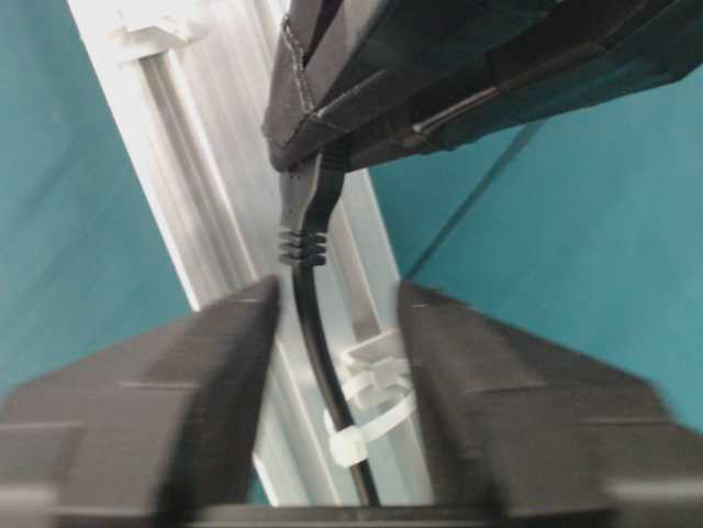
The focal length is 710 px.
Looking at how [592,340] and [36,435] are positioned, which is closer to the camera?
[36,435]

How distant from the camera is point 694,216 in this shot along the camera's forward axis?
10.74 inches

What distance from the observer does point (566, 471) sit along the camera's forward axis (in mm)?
73

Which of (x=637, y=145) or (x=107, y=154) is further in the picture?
(x=637, y=145)

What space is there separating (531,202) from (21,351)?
0.172 meters

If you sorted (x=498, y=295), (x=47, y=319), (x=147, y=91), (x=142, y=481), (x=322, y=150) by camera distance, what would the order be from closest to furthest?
(x=142, y=481)
(x=322, y=150)
(x=147, y=91)
(x=47, y=319)
(x=498, y=295)

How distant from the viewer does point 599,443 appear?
76mm

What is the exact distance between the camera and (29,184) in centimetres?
20.1

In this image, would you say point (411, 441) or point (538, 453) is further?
point (411, 441)

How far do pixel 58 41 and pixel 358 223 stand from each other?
0.096m

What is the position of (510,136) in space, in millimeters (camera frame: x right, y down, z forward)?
(55, -47, 243)

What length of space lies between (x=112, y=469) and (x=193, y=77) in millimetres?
134

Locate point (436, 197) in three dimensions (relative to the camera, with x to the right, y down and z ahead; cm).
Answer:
(3.0, -2.6, 24.0)

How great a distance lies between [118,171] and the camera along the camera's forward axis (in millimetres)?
207

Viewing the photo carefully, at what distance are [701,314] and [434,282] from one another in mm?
118

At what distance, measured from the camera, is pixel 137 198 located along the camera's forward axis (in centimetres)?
21.0

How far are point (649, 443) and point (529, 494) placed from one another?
0.016 m

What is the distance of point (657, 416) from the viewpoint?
8.0 centimetres

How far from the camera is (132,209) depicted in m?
0.210

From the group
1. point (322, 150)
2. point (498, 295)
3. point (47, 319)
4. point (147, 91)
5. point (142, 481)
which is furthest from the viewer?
point (498, 295)

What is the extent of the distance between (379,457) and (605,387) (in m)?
0.135

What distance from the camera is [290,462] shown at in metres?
0.208

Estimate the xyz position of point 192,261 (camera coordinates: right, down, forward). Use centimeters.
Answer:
(-4.2, -0.4, 19.5)
